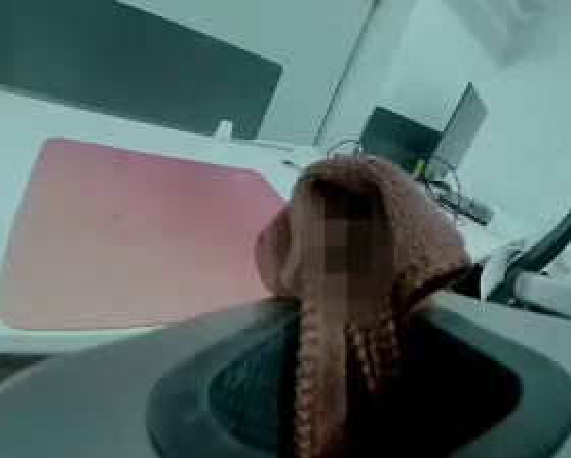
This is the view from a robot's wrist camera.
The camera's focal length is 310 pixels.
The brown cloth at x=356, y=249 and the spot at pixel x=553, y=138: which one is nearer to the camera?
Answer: The brown cloth at x=356, y=249 is closer to the camera.
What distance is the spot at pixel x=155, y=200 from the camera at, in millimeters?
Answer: About 481 mm.
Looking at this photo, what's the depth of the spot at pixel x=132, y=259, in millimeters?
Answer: Maybe 360 mm.
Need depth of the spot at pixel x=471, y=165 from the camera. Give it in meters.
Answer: Looks like 1.698 m.
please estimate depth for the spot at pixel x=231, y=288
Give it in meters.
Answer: Roughly 0.381 m.
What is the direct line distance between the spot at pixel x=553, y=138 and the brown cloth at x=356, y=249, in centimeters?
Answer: Best guess: 197.3 cm.
